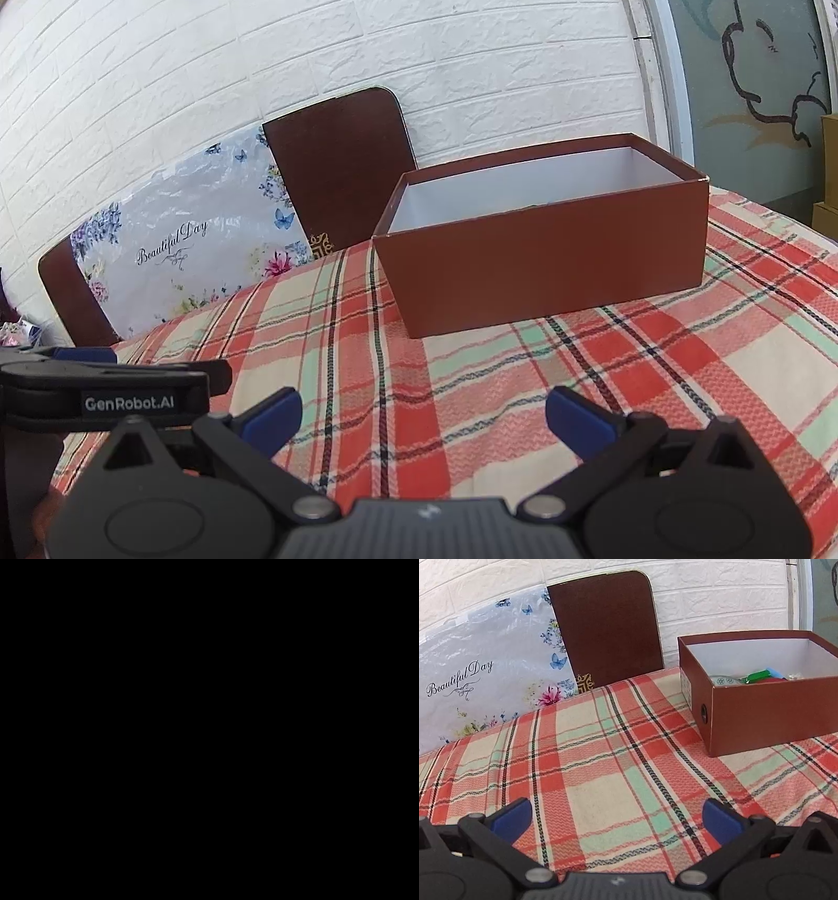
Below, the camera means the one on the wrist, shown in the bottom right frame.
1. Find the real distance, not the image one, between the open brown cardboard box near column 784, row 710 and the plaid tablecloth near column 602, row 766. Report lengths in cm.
About 24.2 cm
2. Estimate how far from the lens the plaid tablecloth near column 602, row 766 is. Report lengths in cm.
About 33.8 cm
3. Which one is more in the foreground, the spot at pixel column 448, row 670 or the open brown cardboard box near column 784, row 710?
The open brown cardboard box near column 784, row 710
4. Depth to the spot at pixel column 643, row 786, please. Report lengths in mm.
About 296 mm
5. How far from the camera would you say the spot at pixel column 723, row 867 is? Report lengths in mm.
About 62 mm
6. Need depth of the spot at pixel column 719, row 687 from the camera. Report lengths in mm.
About 256 mm
